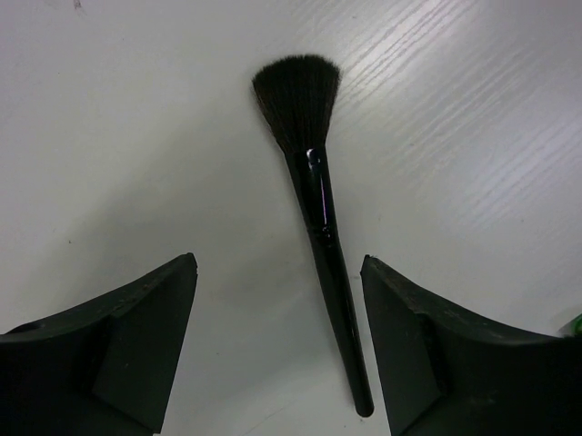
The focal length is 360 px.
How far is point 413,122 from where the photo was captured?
0.163 meters

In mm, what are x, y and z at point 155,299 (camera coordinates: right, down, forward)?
(-42, 25, 108)

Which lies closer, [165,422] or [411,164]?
[411,164]

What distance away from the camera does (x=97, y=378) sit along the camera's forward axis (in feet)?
0.253

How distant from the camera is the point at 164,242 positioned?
0.180 m

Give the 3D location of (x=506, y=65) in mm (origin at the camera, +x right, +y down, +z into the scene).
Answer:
(94, -68, 157)

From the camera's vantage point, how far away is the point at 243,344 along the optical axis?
19.6 cm

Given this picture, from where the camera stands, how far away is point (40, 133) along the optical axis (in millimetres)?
165

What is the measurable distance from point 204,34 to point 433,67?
0.102 meters

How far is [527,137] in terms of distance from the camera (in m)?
0.165

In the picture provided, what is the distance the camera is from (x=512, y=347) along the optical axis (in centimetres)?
4.8

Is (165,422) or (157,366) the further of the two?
(165,422)

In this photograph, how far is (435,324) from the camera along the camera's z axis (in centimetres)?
7.7

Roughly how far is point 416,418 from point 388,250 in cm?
10.2

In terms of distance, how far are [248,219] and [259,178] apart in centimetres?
2.1

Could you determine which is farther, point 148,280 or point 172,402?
point 172,402

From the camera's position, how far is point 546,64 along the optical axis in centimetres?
15.6

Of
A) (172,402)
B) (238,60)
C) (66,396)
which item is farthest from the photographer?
(172,402)

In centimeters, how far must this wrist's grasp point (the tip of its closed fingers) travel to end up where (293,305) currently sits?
4.9

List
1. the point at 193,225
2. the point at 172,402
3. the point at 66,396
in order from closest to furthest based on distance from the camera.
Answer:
the point at 66,396, the point at 193,225, the point at 172,402

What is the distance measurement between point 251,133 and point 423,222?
9.4 cm

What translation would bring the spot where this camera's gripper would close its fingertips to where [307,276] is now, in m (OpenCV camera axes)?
(0.014, 0.011, 0.035)

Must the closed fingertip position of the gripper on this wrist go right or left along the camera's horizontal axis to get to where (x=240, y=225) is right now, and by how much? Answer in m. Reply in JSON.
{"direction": "left", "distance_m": 0.020}

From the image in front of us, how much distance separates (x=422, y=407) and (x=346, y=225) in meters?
0.104

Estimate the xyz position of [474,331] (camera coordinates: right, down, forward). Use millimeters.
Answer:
(36, 23, 70)

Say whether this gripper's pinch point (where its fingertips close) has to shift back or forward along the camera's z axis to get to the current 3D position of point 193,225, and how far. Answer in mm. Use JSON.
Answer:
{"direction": "forward", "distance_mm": 28}

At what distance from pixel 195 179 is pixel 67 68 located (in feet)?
0.242
